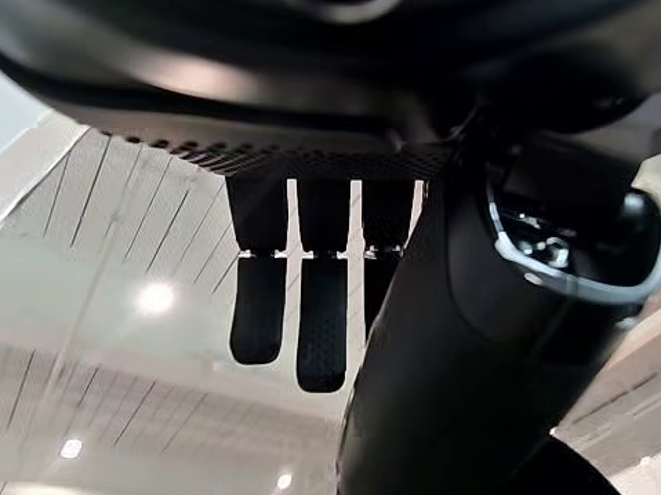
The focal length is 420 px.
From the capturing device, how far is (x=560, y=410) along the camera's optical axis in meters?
0.06

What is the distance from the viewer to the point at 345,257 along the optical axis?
15.4 cm

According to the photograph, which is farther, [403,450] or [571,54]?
[403,450]

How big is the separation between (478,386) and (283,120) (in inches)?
1.99

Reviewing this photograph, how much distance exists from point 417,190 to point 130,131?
90mm

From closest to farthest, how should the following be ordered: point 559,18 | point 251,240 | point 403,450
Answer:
point 559,18
point 403,450
point 251,240

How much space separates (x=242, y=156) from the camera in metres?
0.08

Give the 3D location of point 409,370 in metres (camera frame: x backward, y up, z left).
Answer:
(-0.071, -0.021, -0.014)

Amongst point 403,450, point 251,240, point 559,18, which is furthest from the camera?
point 251,240

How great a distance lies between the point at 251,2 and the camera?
0.05 metres

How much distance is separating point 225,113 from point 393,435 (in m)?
0.06

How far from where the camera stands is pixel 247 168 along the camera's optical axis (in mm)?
85

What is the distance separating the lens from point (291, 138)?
68mm

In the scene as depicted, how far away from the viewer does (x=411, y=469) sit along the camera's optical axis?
3.02 inches

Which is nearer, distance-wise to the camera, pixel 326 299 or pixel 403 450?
pixel 403 450

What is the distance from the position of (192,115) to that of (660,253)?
0.07 metres

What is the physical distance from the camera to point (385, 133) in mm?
62

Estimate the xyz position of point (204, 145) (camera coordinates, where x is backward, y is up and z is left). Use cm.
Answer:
(-7.1, 1.7, 2.0)

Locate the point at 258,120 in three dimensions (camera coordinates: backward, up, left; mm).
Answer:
(-62, 18, 10)

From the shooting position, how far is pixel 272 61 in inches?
2.16

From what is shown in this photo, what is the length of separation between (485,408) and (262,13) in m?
0.07

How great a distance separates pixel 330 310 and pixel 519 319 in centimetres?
9.8

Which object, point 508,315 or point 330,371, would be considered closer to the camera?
point 508,315
